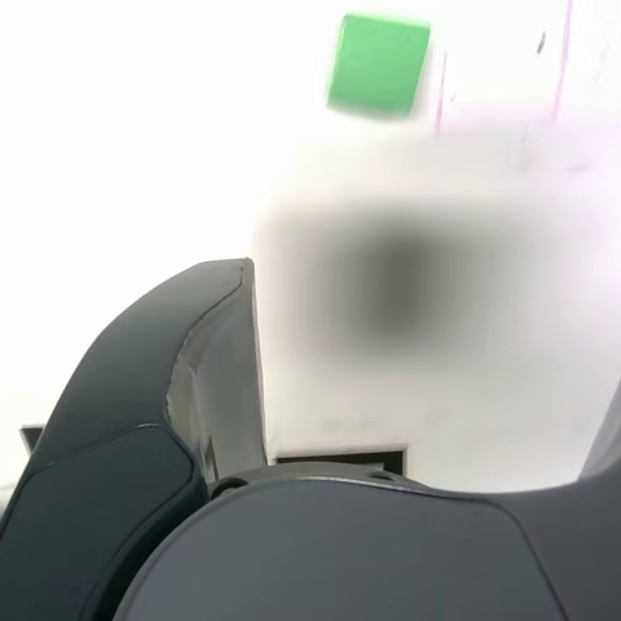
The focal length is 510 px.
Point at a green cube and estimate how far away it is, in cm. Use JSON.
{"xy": [379, 54], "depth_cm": 23.3}
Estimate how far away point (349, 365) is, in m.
0.346
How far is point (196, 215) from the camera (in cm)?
30.9
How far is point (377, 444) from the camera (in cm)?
37.1
